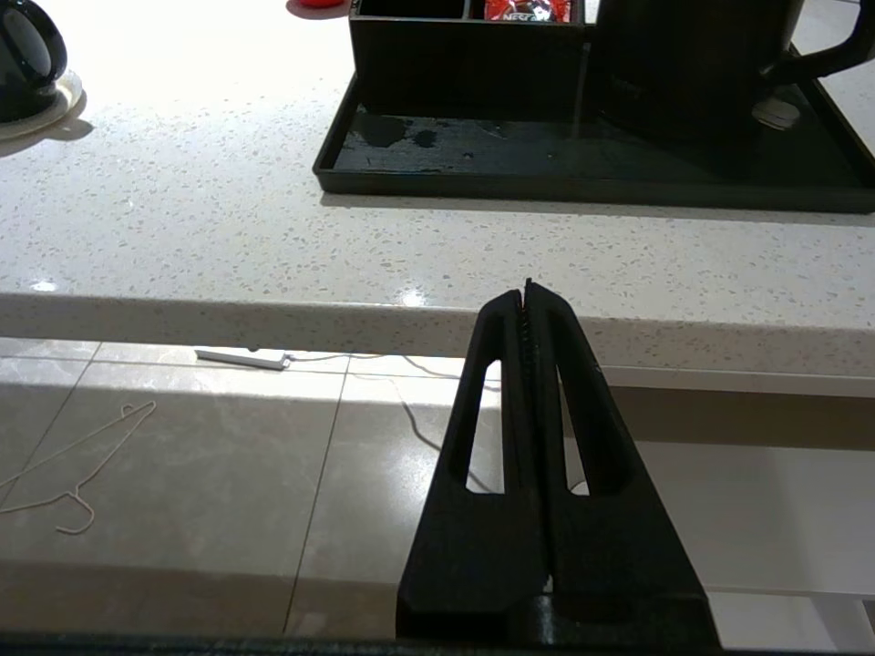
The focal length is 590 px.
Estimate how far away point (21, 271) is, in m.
0.310
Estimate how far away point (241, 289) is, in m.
0.301
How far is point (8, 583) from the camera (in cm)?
99.6
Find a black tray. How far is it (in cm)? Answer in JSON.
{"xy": [602, 179], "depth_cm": 34.5}
